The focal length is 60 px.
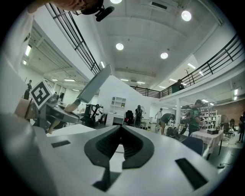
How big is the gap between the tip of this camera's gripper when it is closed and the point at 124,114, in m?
3.842

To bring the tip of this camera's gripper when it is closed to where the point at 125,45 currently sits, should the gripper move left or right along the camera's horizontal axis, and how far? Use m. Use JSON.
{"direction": "right", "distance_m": 0.254}

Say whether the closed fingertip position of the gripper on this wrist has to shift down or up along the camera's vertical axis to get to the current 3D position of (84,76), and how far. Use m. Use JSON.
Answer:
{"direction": "up", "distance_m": 1.122}

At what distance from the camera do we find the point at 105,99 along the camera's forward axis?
154.74 inches

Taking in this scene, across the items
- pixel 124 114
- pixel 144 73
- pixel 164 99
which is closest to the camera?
pixel 124 114

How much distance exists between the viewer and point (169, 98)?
3.956 metres

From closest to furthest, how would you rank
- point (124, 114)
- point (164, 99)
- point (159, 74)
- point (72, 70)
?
1. point (72, 70)
2. point (124, 114)
3. point (164, 99)
4. point (159, 74)

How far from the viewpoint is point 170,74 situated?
418.2cm

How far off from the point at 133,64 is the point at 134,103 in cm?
428.6

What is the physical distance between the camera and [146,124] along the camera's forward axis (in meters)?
3.481

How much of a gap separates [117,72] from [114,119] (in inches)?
238.77

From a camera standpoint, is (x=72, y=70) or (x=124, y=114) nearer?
(x=72, y=70)

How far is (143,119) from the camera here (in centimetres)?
342.8

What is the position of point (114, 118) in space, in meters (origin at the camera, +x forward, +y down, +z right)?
(3.422, 1.290, -0.538)

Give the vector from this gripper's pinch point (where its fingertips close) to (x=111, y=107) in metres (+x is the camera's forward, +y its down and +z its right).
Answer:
(3.666, 0.653, -0.753)

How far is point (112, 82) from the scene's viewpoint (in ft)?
13.921

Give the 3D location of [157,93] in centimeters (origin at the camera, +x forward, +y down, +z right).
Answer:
(564.8, -46.6, 374.0)

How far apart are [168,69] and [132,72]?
408.5cm

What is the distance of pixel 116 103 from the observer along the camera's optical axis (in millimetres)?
3846

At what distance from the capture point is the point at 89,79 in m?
2.875

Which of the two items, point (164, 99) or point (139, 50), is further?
point (164, 99)

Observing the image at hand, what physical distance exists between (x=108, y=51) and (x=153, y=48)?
3663mm

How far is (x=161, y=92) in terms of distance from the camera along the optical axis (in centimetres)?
543.4

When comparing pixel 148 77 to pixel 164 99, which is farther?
pixel 148 77

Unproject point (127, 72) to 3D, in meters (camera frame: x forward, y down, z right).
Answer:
(6.958, -3.164, 0.540)

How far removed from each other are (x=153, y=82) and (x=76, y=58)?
8105 mm

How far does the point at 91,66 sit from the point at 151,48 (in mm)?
4549
